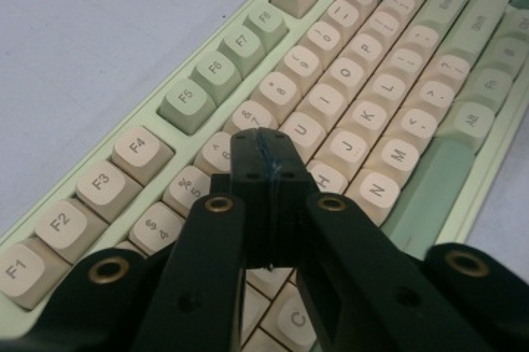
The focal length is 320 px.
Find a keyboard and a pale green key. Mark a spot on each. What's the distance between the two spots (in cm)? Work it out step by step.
Keyboard: at (392, 81), depth ≈ 14.3 cm
Pale green key: at (414, 223), depth ≈ 11.9 cm
Difference in the image plane ≈ 6.0 cm
Depth difference = 14.3 - 11.9 = 2.4 cm
Straight-line distance = √(difference in the image plane² + depth difference²) = √(6.0² + 2.4²) = 6.5 cm
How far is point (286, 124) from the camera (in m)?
0.133
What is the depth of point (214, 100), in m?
0.138
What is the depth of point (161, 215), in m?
0.114
